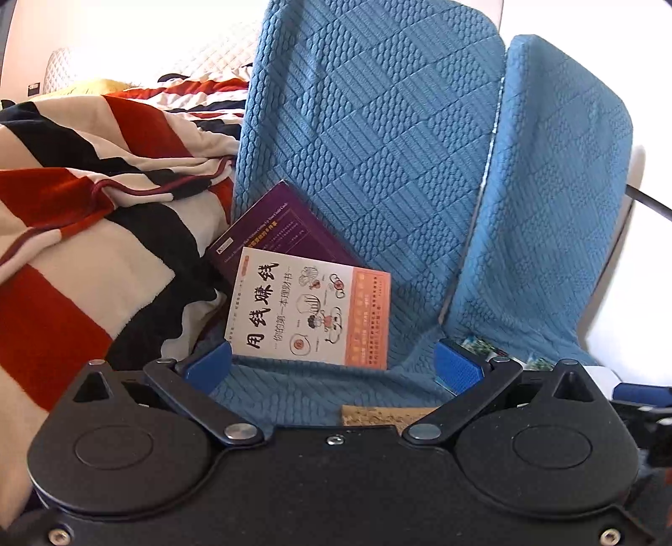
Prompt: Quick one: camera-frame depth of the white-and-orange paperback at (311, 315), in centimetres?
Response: 40.4 cm

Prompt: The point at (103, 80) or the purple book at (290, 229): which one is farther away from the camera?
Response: the point at (103, 80)

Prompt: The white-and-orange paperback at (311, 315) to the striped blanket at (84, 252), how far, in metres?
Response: 0.285 m

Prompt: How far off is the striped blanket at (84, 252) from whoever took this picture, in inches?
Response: 8.5 in

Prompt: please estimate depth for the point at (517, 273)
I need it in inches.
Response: 18.4 in

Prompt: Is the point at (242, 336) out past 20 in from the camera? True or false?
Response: false

